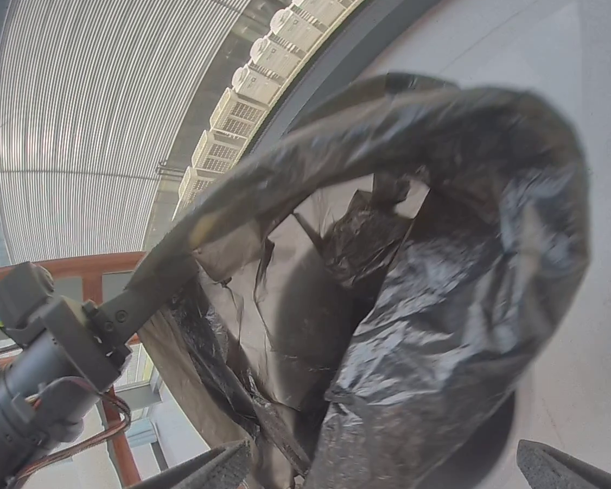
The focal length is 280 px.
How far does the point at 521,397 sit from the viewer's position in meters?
0.25

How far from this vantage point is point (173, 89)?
1.859 ft

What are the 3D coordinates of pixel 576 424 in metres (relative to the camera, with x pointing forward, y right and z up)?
(0.190, 0.325, -0.210)

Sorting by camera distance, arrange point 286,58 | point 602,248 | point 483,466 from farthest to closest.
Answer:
point 286,58 → point 483,466 → point 602,248

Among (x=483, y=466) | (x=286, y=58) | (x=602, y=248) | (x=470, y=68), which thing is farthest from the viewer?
(x=286, y=58)

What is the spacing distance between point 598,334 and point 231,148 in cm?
82.8

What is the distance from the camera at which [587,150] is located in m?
0.23

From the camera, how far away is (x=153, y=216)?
830 millimetres

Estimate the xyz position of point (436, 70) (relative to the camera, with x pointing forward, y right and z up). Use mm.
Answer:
(410, 194, 298)

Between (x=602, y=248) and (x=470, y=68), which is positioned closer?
(x=602, y=248)

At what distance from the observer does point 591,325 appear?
0.675ft

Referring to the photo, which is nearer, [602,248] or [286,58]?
[602,248]

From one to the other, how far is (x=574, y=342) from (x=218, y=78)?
768 millimetres

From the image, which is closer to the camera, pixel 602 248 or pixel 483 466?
pixel 602 248

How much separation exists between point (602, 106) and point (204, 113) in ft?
2.38

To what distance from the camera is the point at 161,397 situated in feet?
5.81

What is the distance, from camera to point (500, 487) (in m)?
0.24

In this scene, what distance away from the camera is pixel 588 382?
0.19m

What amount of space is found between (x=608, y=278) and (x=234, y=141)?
2.601ft

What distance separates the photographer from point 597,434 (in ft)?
0.54

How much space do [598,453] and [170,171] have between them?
3.328 feet

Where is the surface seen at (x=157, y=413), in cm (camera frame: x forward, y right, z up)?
(196.4, -127.1, -124.8)

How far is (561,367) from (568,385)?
25mm
